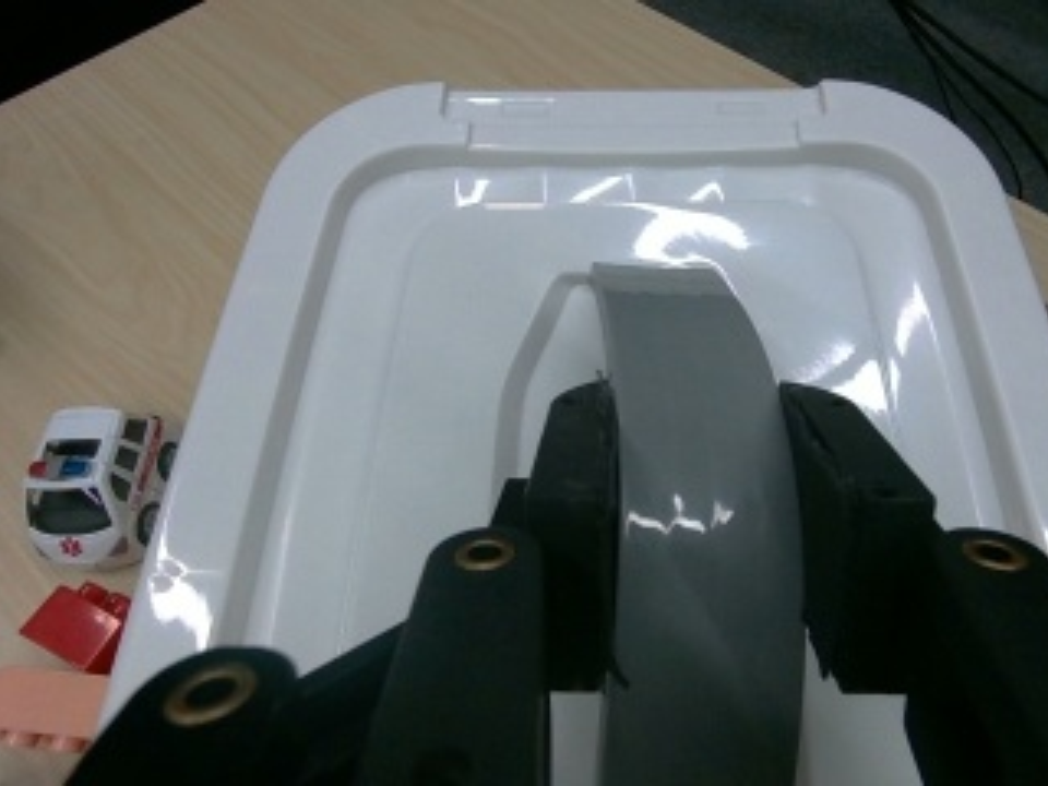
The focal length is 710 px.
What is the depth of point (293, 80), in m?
0.439
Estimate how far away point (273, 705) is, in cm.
6.0
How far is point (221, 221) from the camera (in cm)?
38.2
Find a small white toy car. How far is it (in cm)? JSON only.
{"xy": [106, 450], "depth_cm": 27.6}
